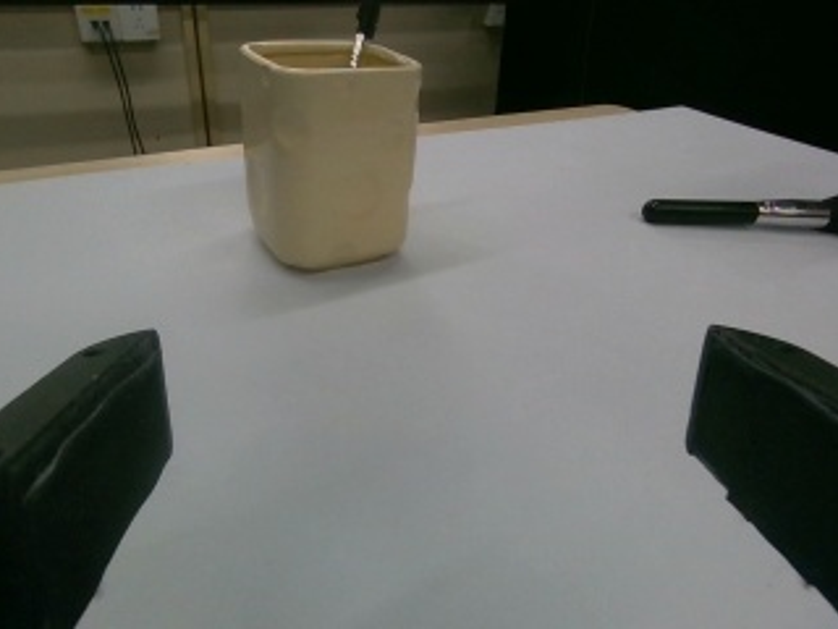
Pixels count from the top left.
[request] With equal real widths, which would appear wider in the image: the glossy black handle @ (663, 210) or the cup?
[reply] The cup.
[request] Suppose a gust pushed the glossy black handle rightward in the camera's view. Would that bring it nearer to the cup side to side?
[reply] No.
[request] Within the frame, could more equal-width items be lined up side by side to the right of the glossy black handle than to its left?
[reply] No.
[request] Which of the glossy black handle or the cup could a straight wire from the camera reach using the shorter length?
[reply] The cup.
